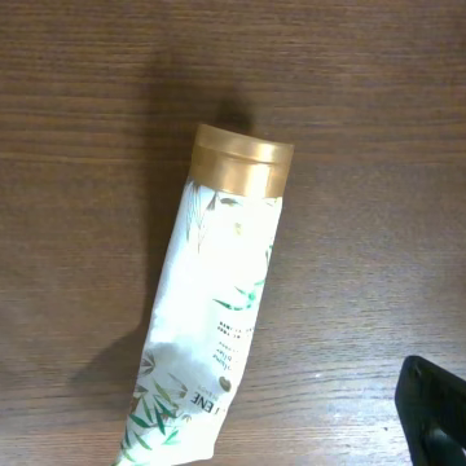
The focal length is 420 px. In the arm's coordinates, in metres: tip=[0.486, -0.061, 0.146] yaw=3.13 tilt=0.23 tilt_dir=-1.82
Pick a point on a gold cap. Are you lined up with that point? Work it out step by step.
Gold cap: at (241, 162)
Spot straight below the gripper: (177, 245)
Error right in the image ≈ 0.027 m
Error up in the image ≈ 0.043 m
Image right, in the arm's axes = (cos(yaw), sin(yaw)) = (cos(3.13), sin(3.13)) = (-1.000, 0.012)
Image up, in the arm's axes = (-sin(yaw), cos(yaw)) = (-0.012, -1.000)
Move = error right × image right + error up × image up = 0.027 × (-1.000, 0.012) + 0.043 × (-0.012, -1.000) = (-0.028, -0.043) m
Target = tip + move = (0.486, -0.061) + (-0.028, -0.043) = (0.458, -0.104) m
Length of the move = √((-0.028)² + (-0.043)²) = 0.051 m
Lined up (within 0.02 m)? 0.051 ≥ 0.02, so no
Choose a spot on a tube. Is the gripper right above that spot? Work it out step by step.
Tube: at (215, 266)
Spot straight below the gripper: (177, 245)
Error right in the image ≈ 0.018 m
Error up in the image ≈ -0.007 m
Image right, in the arm's axes = (cos(yaw), sin(yaw)) = (cos(3.13), sin(3.13)) = (-1.000, 0.012)
Image up, in the arm's axes = (-sin(yaw), cos(yaw)) = (-0.012, -1.000)
Move = error right × image right + error up × image up = 0.018 × (-1.000, 0.012) + (-0.007) × (-0.012, -1.000) = (-0.018, 0.007) m
Target = tip + move = (0.486, -0.061) + (-0.018, 0.007) = (0.468, -0.054) m
Length of the move = √((-0.018)² + 0.007²) = 0.019 m
Lined up (within 0.02 m)? 0.019 < 0.02, so yes
